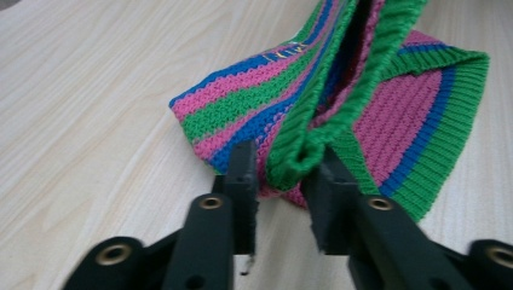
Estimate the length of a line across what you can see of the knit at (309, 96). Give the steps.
True span ≈ 15.7 cm
Opposite edges: (197, 84), (474, 116)
Span in the image = √((474 - 197)² + (116 - 84)²) = 279 px
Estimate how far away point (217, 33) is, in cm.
22.9
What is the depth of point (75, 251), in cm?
13.3
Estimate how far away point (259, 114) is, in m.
0.12
